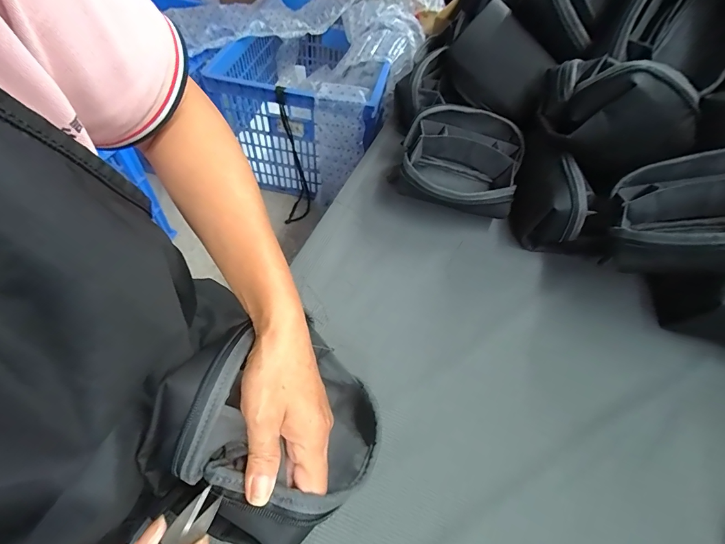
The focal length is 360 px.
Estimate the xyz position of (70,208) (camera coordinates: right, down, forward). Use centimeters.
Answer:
(-13.3, -2.9, 16.3)

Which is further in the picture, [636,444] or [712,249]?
[636,444]

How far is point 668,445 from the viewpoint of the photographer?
37.6cm

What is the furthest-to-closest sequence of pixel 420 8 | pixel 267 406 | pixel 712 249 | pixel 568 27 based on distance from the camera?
pixel 420 8
pixel 568 27
pixel 712 249
pixel 267 406

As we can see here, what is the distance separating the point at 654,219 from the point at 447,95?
14.47 inches

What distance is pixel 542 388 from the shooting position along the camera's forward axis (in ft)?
1.34

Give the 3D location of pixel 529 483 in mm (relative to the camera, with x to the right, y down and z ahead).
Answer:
(166, 211, 359)

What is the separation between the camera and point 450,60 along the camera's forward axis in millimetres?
602

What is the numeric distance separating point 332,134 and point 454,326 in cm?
116.7

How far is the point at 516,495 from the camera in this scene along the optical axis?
0.35m

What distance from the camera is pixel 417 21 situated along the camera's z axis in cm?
195.8

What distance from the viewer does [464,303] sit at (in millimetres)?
461

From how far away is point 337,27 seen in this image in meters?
2.26

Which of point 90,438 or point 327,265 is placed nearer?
point 90,438

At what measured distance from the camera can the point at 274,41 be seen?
2114 mm

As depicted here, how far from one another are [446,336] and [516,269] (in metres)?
0.15

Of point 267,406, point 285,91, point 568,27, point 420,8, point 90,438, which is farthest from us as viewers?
point 420,8

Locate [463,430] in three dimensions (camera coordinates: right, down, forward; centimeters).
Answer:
(10.4, 16.4, 37.1)

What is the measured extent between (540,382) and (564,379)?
3.0 centimetres

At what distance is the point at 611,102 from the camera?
392mm

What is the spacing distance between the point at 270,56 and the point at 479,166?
6.597 ft

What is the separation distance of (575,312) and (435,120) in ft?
1.07

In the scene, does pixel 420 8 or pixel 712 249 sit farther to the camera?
pixel 420 8
